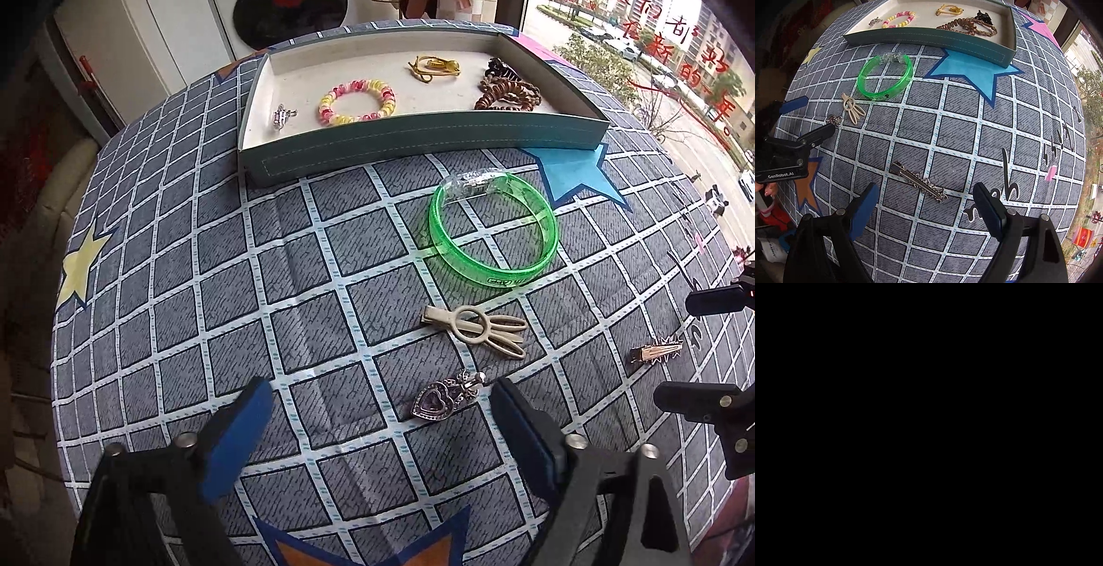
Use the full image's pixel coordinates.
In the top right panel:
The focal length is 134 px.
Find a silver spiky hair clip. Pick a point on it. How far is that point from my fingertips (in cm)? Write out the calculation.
Where the fingertips would meet: pixel (926, 185), depth ≈ 12.9 cm
Silver spiky hair clip: pixel (917, 180), depth ≈ 13.3 cm
Ahead = object depth - fingertip depth = 13.3 - 12.9 = 0.4 cm
Right of the fingertips ≈ -0.8 cm
Down from the fingertips ≈ -0.4 cm
Total distance = √(ahead² + right² + down²) = √(0.4² + (-0.8)² + (-0.4)²) = 1.0 cm
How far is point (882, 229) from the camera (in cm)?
13.5
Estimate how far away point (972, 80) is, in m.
0.14
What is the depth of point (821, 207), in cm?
15.2
